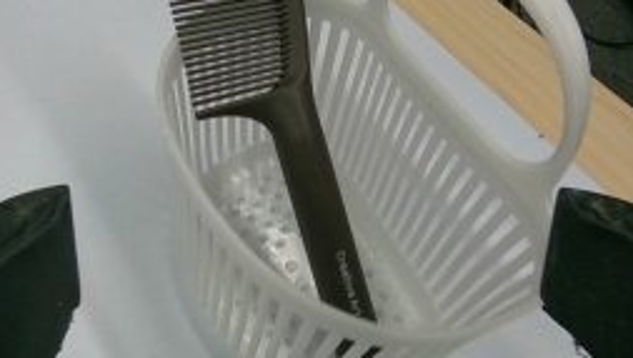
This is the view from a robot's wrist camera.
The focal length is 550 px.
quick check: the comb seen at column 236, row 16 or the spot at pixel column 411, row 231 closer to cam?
comb seen at column 236, row 16
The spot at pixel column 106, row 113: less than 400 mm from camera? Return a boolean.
true
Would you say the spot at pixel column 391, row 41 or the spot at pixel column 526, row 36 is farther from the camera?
spot at pixel column 526, row 36
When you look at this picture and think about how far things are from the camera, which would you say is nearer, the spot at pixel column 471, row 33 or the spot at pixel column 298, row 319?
spot at pixel column 298, row 319
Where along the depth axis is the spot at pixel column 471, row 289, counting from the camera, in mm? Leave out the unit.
203
